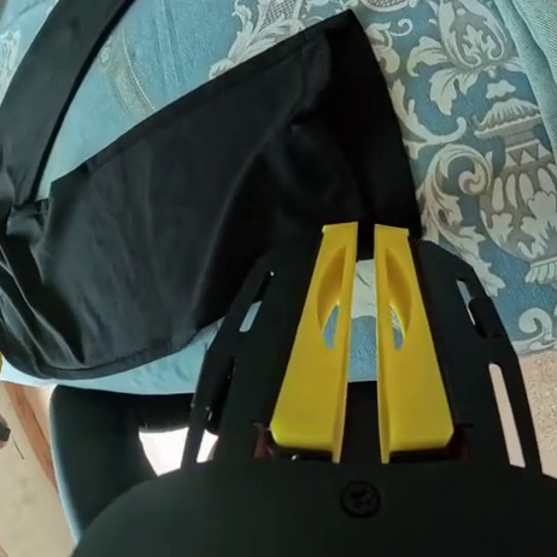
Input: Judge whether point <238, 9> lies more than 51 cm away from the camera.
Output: no
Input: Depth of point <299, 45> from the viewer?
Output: 18.9 cm
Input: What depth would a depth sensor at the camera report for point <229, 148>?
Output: 23.2 cm
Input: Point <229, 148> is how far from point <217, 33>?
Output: 10.0 cm
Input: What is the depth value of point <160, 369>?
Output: 31.6 cm
